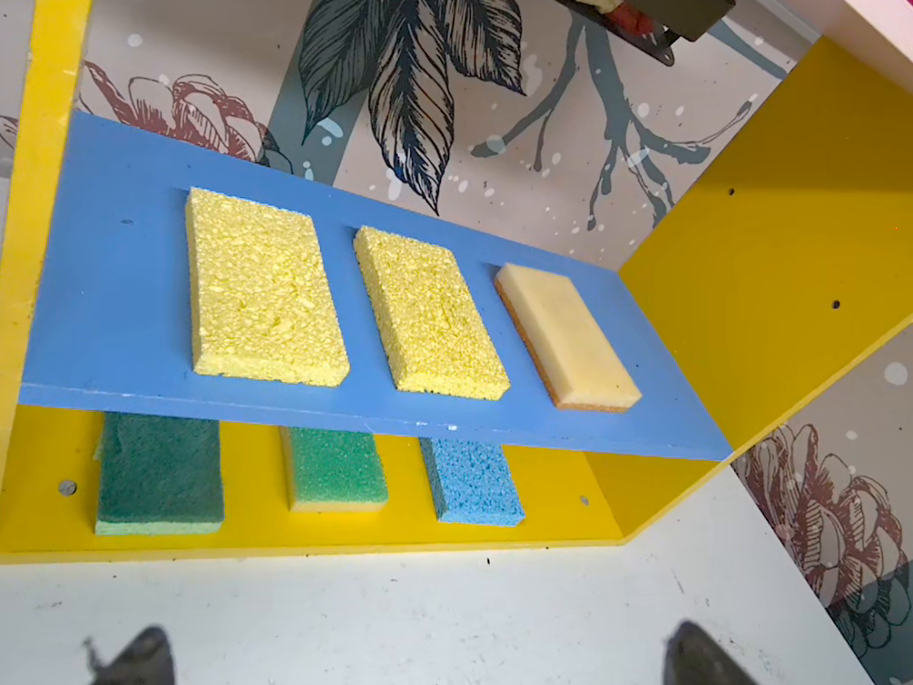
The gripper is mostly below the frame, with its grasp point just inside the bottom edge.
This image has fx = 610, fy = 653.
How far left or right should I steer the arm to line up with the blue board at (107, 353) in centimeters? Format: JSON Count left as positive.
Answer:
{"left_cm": 13.7}
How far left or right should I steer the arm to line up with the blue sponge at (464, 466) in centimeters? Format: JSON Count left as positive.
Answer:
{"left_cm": -4.0}
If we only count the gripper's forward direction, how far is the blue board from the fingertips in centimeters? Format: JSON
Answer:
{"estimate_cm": 17.2}
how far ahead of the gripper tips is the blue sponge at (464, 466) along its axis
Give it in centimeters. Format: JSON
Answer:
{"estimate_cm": 32.8}
